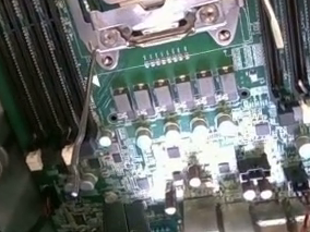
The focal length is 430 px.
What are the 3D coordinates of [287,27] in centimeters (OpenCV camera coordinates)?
(5.8, -4.0, 20.0)

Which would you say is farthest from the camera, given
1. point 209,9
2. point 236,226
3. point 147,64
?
point 236,226

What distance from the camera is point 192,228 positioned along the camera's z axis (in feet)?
0.767

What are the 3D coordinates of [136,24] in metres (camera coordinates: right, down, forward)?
(-0.008, -0.042, 0.196)

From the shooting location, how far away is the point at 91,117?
0.226 metres

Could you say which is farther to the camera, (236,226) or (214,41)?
(236,226)

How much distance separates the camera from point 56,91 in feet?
0.722

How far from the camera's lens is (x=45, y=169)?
0.248 m

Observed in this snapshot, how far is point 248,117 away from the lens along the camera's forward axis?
227 mm

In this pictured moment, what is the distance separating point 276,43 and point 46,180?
0.148 meters

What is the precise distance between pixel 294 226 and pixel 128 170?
3.61 inches

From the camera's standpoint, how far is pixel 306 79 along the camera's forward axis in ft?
0.693

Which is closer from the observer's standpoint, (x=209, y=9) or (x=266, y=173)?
(x=209, y=9)

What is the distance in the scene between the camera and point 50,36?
0.675 ft

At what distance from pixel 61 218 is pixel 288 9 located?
0.175 meters

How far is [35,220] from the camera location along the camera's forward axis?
24.3cm

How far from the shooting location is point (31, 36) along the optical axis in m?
0.205

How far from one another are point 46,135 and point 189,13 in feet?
0.326

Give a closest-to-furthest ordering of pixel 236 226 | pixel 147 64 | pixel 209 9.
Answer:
pixel 209 9
pixel 147 64
pixel 236 226

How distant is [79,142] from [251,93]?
0.090 m

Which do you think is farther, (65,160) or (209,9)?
(65,160)

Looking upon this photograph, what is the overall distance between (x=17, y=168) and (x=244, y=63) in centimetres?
13.4

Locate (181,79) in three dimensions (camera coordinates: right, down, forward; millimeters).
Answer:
(12, -18, 212)
